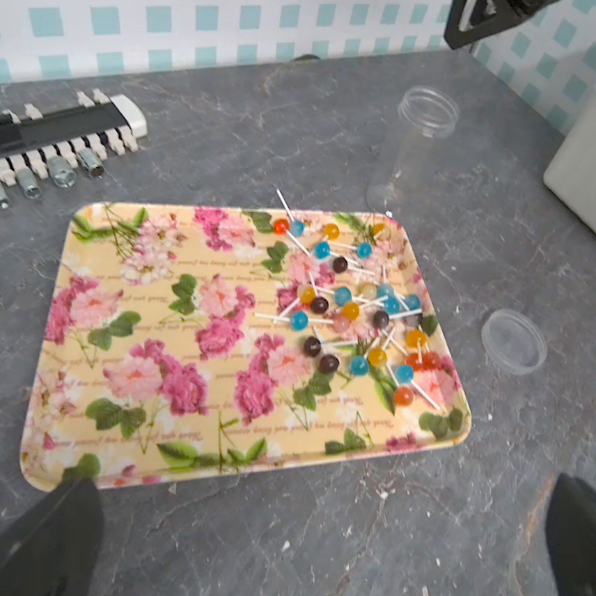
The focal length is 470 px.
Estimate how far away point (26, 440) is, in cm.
27.1
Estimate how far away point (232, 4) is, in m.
0.598
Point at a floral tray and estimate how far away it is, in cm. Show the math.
Location: (179, 386)
Opposite edges: (42, 348), (439, 328)
Span in the image = √((439 - 42)² + (348 - 328)²) = 398 px
Physical span ≈ 29.7 cm
Distance = focal length · physical span / span in the image = 470 · 29.7 / 398 = 35.1 cm
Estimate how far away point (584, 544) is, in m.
0.080
